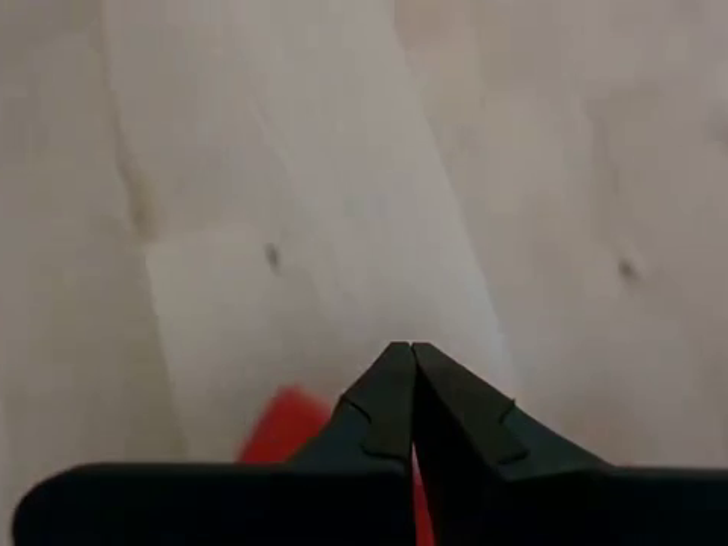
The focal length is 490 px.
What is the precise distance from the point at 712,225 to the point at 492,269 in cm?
6.6

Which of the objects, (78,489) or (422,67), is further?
(422,67)

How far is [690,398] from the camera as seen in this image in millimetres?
133

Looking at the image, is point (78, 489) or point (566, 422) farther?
point (566, 422)

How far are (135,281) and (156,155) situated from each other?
40 mm

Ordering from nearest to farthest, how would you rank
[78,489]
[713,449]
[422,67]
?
1. [78,489]
2. [713,449]
3. [422,67]

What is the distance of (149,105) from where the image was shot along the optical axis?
6.22 inches

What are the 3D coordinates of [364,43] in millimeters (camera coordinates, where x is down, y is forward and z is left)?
(-74, 159, 0)

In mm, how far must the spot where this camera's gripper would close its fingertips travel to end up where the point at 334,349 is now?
37

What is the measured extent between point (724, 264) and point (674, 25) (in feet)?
0.26

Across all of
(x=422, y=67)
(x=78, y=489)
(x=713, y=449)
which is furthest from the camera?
(x=422, y=67)

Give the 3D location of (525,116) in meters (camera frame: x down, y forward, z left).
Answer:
(-0.049, 0.152, -0.050)

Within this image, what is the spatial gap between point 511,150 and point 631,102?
0.134 ft

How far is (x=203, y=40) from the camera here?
0.531ft

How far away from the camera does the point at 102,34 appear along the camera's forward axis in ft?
0.54

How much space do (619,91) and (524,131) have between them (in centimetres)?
3.3

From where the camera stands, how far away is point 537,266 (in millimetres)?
142

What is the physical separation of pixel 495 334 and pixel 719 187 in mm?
81

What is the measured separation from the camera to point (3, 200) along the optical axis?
0.15 metres

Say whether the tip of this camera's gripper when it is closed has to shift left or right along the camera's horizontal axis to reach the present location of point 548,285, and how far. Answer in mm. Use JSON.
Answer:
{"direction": "right", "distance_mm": 42}

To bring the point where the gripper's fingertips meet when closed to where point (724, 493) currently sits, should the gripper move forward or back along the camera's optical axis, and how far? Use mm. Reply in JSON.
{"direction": "back", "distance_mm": 73}

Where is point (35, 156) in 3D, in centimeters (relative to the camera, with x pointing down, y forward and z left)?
(-3.7, 15.6, 10.4)

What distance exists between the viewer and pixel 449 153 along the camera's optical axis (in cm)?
15.0

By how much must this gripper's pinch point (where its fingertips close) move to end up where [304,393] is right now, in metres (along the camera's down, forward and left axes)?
(0.015, 0.029, 0.028)

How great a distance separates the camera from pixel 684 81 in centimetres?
15.2

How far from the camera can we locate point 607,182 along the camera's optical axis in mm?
146
